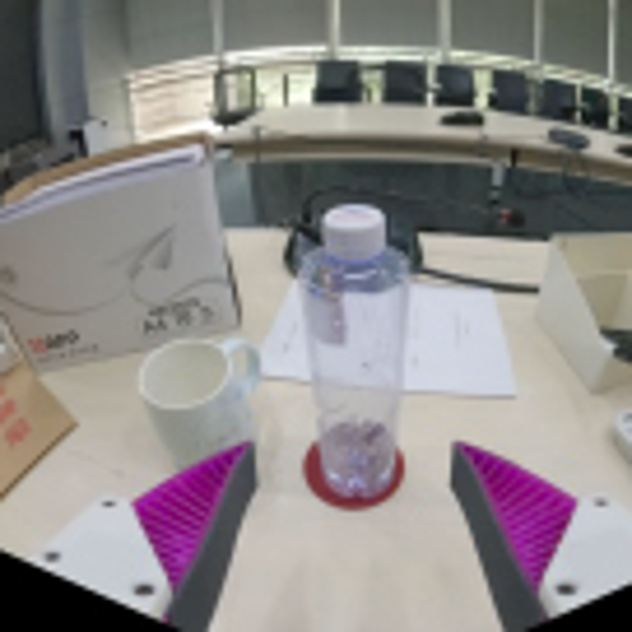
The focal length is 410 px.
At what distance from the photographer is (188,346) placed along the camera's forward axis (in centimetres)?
34.9

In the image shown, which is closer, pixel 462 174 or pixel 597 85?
pixel 462 174

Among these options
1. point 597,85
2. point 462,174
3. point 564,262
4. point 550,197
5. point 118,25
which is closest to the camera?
point 564,262

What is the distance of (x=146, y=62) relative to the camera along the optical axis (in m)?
4.053

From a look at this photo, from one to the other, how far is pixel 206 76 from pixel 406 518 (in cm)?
522.2

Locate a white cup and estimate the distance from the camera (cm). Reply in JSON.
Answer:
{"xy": [192, 388], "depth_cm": 36.8}

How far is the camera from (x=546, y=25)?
366.0 cm

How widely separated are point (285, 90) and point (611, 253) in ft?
14.620

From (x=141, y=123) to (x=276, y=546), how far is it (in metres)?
5.511

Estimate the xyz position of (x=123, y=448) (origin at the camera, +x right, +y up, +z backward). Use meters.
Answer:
(-0.202, -0.138, -0.370)

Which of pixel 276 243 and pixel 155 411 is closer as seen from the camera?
pixel 155 411

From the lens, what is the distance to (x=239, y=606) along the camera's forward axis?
0.245m

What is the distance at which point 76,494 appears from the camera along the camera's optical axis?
0.320m

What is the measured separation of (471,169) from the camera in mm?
1789

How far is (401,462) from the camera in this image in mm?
348

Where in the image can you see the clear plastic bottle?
(350, 355)

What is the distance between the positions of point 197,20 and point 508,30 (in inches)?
155.41

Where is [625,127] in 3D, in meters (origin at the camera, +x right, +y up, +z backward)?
(4.437, 2.718, -4.112)

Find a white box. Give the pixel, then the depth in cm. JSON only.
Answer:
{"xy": [104, 243], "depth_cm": 39.6}

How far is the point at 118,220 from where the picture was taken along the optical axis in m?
0.386

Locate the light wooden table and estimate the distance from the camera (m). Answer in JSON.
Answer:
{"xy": [355, 559], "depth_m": 0.276}

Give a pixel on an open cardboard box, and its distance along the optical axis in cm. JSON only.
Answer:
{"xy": [625, 281], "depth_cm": 41.2}
